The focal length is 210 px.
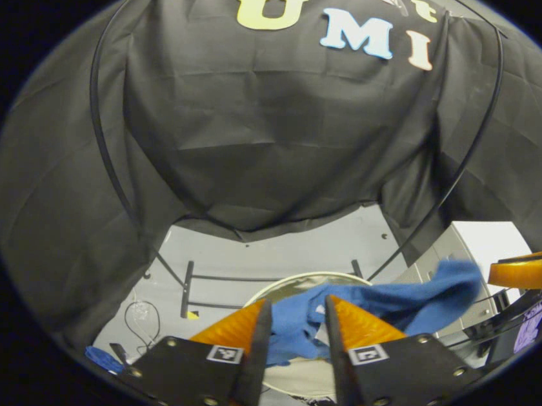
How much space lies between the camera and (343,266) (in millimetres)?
1067

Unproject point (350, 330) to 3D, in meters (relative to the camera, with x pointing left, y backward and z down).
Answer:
(-0.041, -0.088, 0.083)

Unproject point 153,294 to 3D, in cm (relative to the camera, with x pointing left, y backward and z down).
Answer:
(70.1, -95.1, 59.9)

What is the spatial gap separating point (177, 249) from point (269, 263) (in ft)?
1.930

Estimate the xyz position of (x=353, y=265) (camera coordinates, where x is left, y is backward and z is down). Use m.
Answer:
(-0.458, -1.058, 0.414)

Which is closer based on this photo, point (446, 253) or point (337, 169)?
point (446, 253)

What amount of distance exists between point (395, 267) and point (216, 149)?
124.2 cm

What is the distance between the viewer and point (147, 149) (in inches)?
35.46

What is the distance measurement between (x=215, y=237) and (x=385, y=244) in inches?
42.32

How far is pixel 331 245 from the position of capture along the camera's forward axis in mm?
1164

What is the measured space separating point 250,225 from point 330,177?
0.573 metres

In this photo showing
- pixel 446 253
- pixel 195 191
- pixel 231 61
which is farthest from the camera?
pixel 195 191

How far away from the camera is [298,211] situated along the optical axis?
3.920 feet

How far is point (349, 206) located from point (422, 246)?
0.578 m

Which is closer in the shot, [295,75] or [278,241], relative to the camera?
[295,75]

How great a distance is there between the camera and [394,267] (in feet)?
3.360

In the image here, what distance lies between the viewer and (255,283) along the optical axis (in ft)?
3.385

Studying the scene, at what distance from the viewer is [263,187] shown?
3.497 ft

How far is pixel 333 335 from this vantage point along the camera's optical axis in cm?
8.5

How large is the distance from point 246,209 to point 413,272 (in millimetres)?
937

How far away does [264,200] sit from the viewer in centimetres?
113.1

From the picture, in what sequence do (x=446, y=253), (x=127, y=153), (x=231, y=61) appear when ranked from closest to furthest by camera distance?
1. (x=446, y=253)
2. (x=231, y=61)
3. (x=127, y=153)

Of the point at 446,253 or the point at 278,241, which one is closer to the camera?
the point at 446,253
